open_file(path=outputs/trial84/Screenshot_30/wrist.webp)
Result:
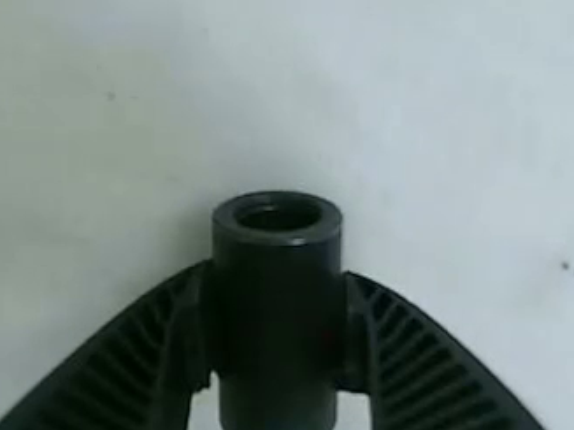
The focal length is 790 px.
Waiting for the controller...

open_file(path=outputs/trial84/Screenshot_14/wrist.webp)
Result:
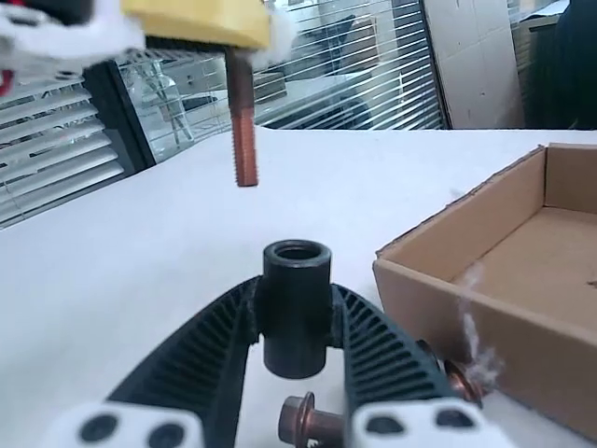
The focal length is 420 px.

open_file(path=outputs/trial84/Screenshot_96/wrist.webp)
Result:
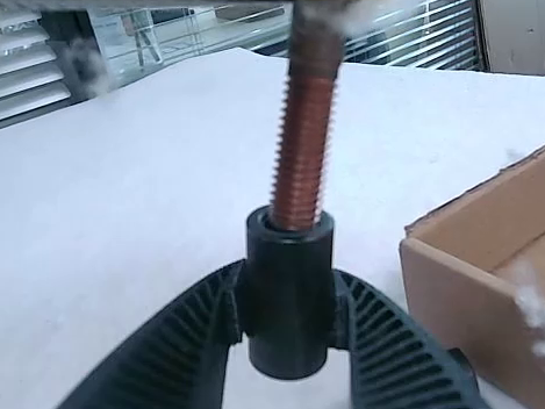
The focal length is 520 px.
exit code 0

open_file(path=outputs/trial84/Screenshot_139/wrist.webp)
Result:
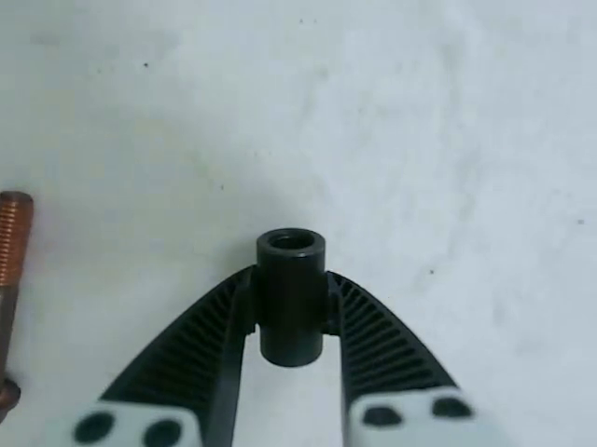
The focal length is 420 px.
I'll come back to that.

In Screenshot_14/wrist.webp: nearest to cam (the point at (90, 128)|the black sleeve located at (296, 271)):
The black sleeve located at (296, 271)
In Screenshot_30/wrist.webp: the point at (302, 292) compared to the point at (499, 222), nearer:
The point at (302, 292)
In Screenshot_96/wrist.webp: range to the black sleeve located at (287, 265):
11 centimetres
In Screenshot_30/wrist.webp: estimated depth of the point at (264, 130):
13 centimetres
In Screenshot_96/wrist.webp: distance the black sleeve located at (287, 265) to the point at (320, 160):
2 centimetres
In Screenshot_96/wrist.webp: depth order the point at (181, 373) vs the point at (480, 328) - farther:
The point at (480, 328)
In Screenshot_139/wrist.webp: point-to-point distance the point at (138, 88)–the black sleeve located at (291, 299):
7 centimetres
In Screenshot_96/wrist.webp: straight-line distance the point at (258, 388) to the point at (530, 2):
127 centimetres
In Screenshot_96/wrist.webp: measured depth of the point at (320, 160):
10 centimetres
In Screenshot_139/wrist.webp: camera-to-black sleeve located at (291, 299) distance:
12 centimetres
